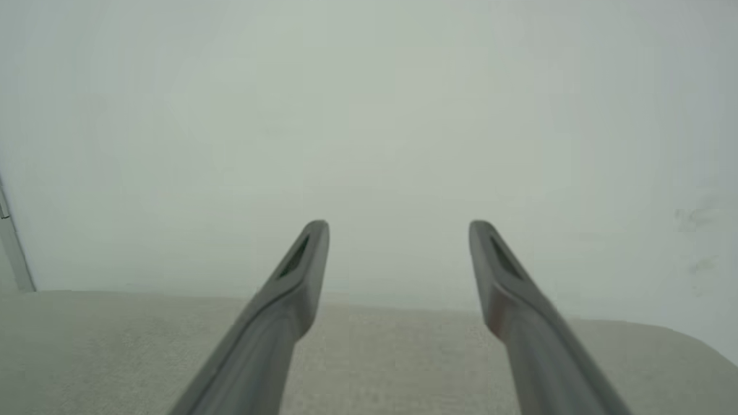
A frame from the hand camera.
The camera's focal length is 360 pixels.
Input: Let me know the depth of the point at (457, 123).
(A) 35.9 inches
(B) 23.1 inches
Output: B
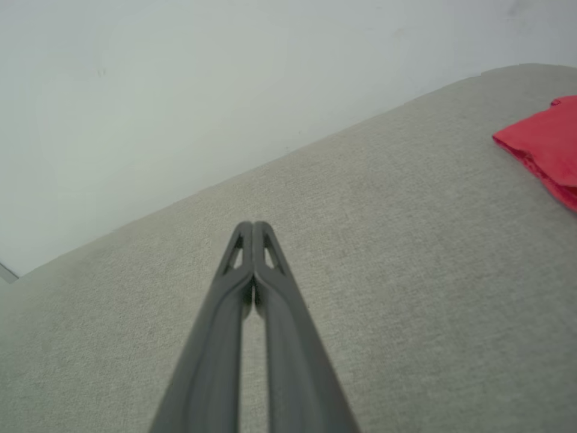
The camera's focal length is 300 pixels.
Input: Let me know the depth of the point at (265, 183).
(A) 33.7 inches
(B) 16.2 inches
Output: B
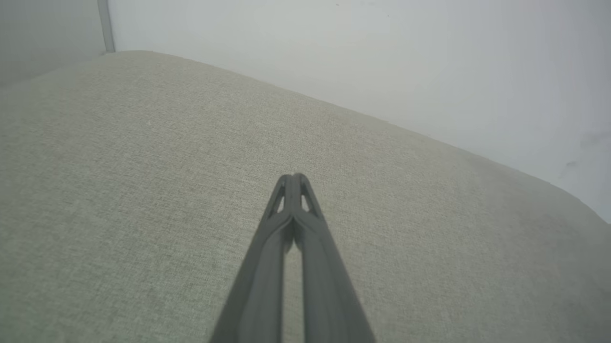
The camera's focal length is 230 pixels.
Input: Let me know the depth of the point at (377, 33).
(A) 21.5 inches
(B) 10.0 inches
Output: A
